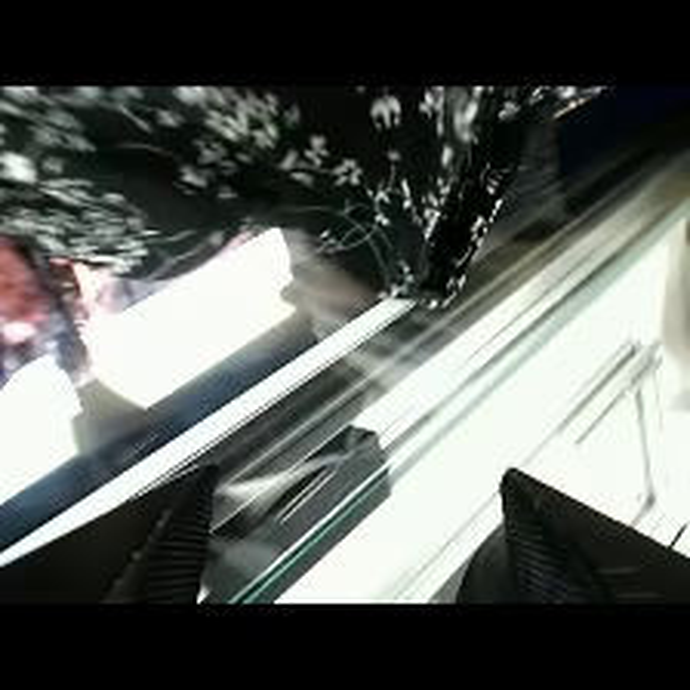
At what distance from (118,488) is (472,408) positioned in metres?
0.212

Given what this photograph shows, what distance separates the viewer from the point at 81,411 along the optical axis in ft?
0.823

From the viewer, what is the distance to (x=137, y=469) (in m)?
0.267

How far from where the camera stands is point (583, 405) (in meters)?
0.497

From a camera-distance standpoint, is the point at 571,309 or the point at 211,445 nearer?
the point at 211,445

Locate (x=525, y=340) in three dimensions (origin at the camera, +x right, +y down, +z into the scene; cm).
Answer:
(11.8, -1.2, 43.6)

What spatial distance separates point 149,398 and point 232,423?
40 millimetres

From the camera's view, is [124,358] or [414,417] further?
[414,417]

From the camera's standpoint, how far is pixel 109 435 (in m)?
0.259

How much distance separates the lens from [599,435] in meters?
0.517

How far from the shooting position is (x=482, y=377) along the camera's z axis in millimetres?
409

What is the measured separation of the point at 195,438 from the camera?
0.930 ft

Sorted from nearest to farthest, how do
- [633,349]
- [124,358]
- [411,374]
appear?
[124,358], [411,374], [633,349]

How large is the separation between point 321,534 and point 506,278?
0.595 ft

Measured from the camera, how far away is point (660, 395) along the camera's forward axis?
583 mm

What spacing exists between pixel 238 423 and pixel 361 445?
0.074m

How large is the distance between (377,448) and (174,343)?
0.126 m

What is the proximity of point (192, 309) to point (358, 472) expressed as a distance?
0.122m

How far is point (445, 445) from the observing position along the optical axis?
0.393 metres

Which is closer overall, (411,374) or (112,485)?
(112,485)

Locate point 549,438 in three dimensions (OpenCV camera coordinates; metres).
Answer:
(0.143, 0.050, 0.470)

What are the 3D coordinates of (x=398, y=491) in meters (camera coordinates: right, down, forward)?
(0.037, 0.066, 0.371)

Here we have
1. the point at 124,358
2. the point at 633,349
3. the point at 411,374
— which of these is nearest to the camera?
the point at 124,358
